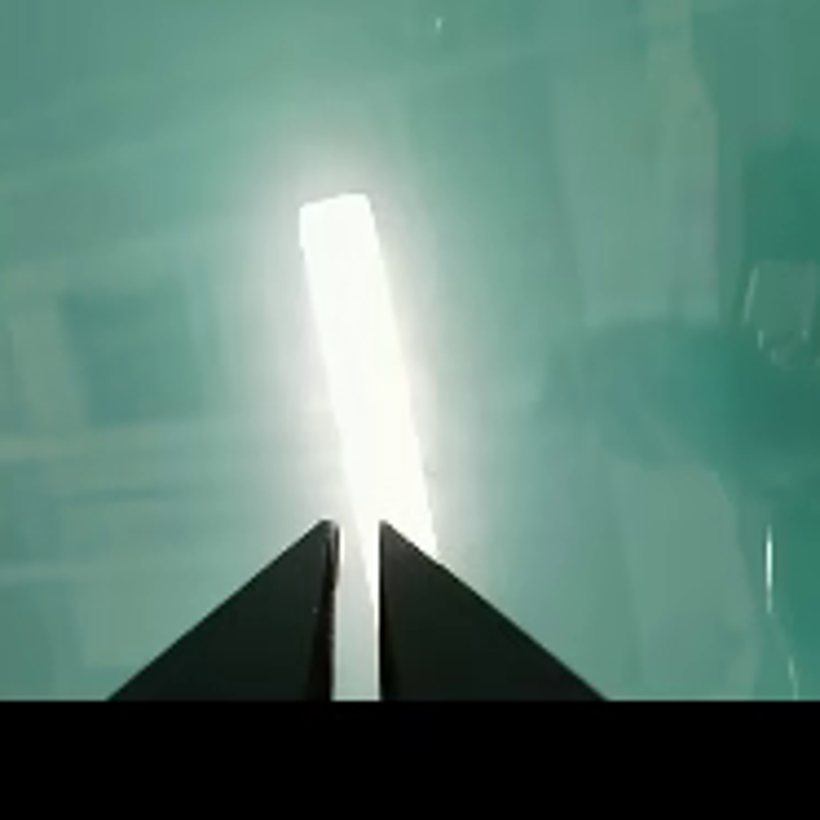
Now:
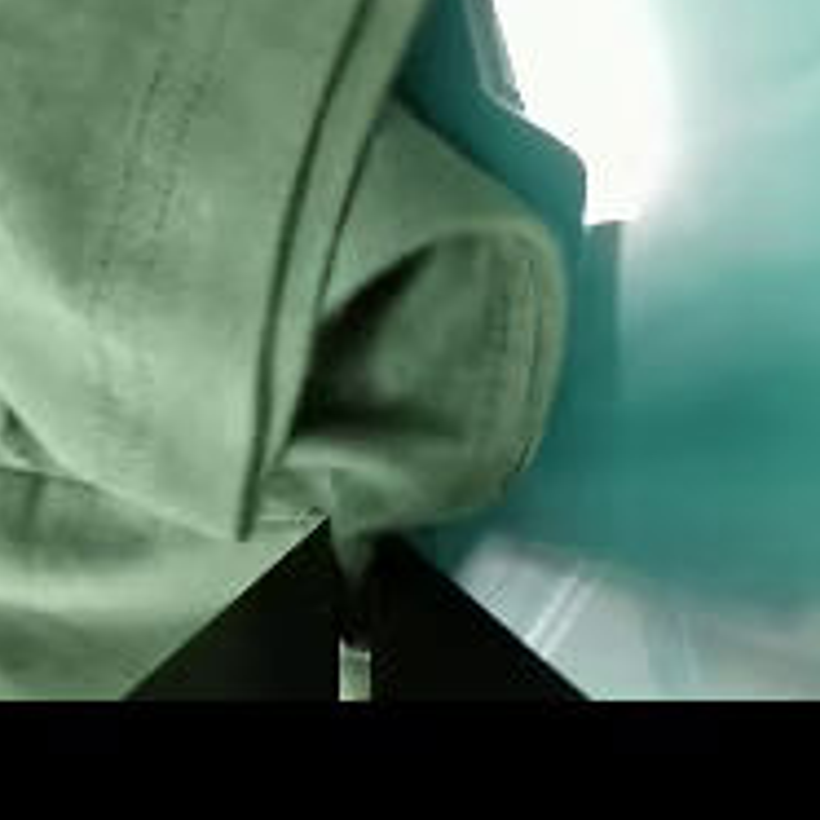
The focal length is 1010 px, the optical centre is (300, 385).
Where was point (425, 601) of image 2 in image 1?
on the gripper
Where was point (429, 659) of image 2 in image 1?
on the gripper
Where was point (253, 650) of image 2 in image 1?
on the gripper
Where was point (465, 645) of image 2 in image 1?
on the gripper
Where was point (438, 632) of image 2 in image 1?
on the gripper
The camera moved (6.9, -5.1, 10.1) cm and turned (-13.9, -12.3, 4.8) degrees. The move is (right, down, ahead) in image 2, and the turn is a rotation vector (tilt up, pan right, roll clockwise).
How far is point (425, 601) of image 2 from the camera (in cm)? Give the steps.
Match in image 1: it moves with the camera, so can't triangulate
Depth: about 13.1 cm
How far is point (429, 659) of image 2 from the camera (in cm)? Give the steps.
Match in image 1: it moves with the camera, so can't triangulate
Depth: about 11.5 cm
